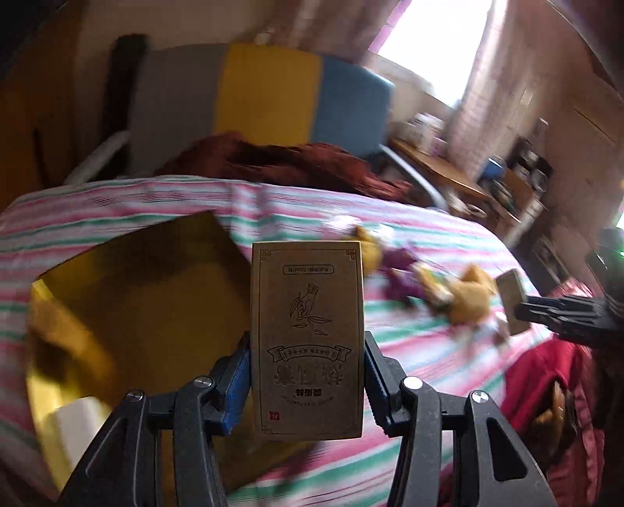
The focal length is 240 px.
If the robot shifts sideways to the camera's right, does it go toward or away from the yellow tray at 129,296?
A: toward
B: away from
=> B
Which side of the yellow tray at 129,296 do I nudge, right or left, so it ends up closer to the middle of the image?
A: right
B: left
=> B
